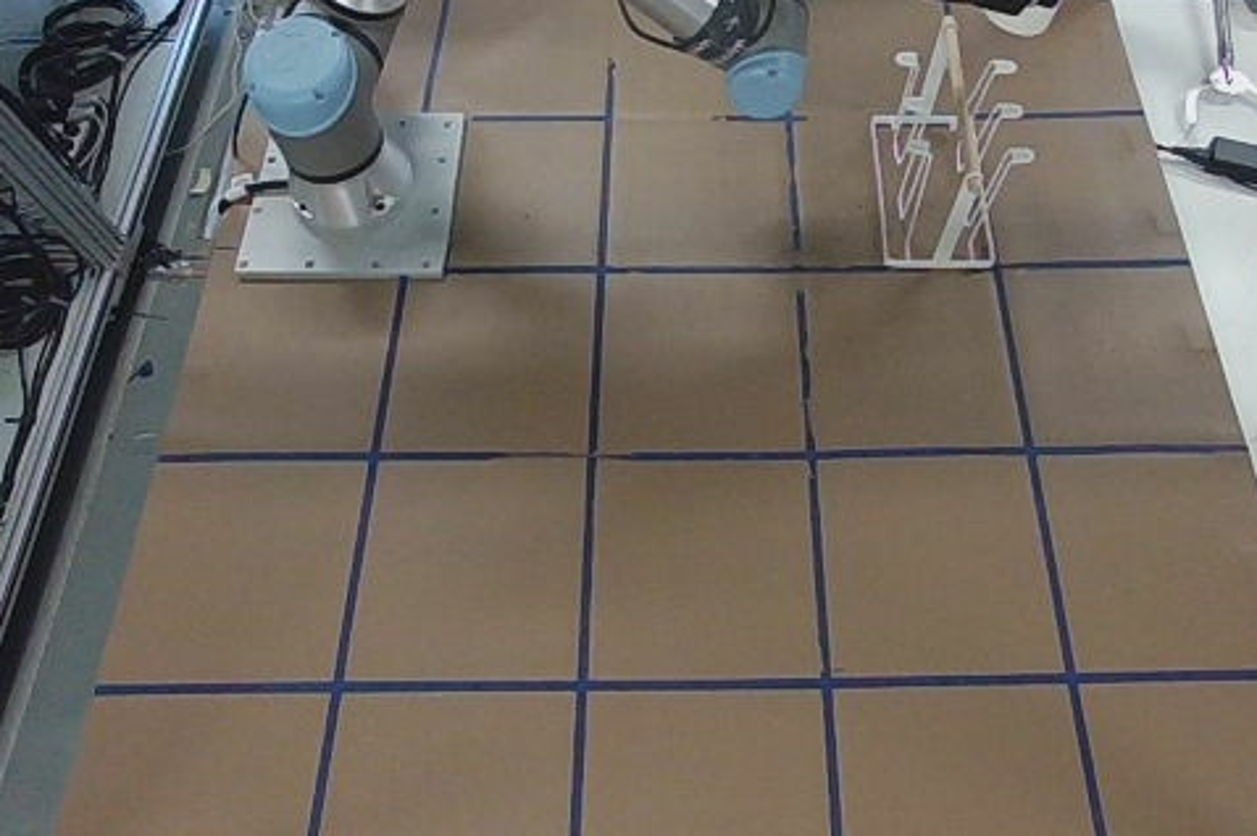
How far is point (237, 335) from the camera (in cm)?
113.7
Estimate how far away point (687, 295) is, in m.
1.158
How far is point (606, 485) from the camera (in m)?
1.046
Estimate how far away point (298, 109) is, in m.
1.022
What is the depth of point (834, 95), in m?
1.315
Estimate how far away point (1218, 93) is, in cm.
140.2
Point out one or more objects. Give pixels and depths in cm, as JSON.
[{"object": "black power adapter", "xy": [1247, 159], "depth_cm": 133.0}]
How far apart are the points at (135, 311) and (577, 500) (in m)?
1.507
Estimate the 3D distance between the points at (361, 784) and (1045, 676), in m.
0.657
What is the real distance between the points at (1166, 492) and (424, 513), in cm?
78.8
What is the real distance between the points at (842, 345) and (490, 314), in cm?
41.6
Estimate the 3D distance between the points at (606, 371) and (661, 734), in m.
0.392
